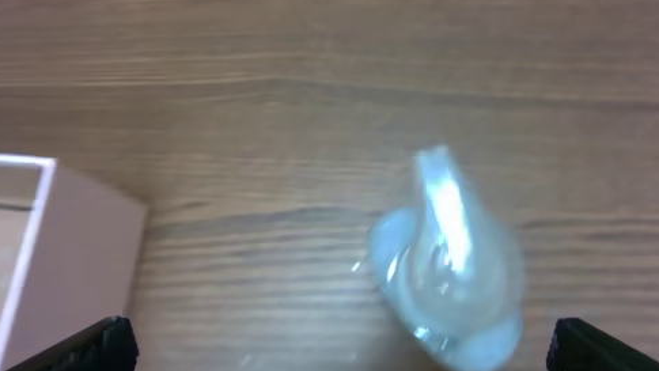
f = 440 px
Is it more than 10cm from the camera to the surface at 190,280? Yes
